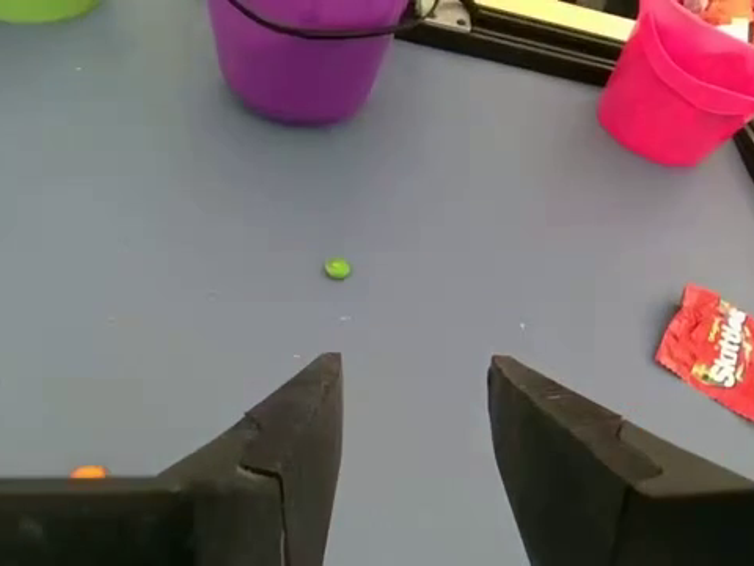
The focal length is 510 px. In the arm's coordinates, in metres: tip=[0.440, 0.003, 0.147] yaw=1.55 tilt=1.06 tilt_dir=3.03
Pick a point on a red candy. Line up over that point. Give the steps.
Red candy: pixel (720, 351)
Spot straight below the gripper: (340, 542)
Error right in the picture ≈ 0.239 m
Error up in the picture ≈ 0.119 m
Picture right, in the arm's axes = (cos(yaw), sin(yaw)) = (cos(1.55), sin(1.55)) = (0.021, 1.000)
Picture up, in the arm's axes = (-sin(yaw), cos(yaw)) = (-1.000, 0.021)
Move = error right × picture right + error up × picture up = 0.239 × (0.021, 1.000) + 0.119 × (-1.000, 0.021) = (-0.114, 0.241) m
Target = tip + move = (0.440, 0.003) + (-0.114, 0.241) = (0.326, 0.244) m
Length of the move = √((-0.114)² + 0.241²) = 0.267 m
Lined up before moving (within 0.02 m)? 0.267 ≥ 0.02, so no
